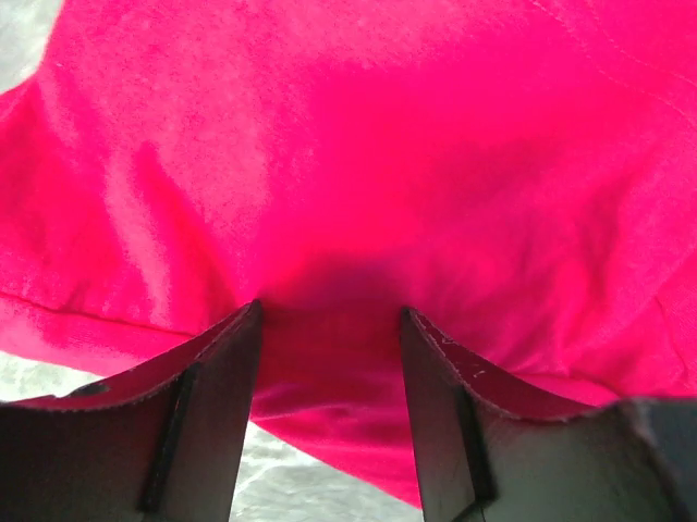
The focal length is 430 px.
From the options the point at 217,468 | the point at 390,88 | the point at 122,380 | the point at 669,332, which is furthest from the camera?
the point at 669,332

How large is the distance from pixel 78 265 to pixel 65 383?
0.068 metres

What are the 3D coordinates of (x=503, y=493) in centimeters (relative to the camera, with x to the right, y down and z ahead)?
(2.2, 3.2, 5.9)

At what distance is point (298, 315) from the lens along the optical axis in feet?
0.505

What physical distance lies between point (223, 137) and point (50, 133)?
0.056 metres

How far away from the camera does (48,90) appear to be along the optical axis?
0.430 feet

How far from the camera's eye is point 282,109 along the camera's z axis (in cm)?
12.9

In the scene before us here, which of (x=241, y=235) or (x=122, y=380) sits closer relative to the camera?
(x=122, y=380)

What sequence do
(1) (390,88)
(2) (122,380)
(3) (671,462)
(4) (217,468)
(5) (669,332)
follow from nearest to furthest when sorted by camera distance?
(3) (671,462) < (2) (122,380) < (4) (217,468) < (1) (390,88) < (5) (669,332)

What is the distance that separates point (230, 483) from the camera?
113 mm

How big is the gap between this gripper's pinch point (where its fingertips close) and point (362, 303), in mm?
12

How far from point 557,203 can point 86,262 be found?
0.533ft

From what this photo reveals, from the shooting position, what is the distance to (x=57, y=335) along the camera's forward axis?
0.155m

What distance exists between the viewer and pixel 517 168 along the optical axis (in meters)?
0.132

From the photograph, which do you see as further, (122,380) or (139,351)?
(139,351)

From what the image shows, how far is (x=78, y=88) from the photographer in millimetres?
132

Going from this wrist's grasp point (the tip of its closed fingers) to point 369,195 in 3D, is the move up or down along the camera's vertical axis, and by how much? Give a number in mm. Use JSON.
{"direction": "up", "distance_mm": 40}

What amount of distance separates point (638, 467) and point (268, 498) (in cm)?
20.1

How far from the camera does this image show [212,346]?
0.102m

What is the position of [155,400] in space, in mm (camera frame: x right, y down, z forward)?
(-32, 23, 70)

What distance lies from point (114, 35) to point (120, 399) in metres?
0.112

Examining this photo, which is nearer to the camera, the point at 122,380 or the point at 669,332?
the point at 122,380

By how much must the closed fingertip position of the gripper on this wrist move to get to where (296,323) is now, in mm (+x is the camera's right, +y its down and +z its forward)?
(-12, 4, 5)

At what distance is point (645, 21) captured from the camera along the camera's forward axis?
0.116 meters

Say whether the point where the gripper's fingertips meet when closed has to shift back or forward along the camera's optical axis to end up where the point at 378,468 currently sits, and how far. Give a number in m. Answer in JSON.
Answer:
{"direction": "forward", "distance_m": 0.020}

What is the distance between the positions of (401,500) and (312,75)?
0.180 metres

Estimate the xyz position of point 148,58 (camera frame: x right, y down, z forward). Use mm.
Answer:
(-60, -62, 127)
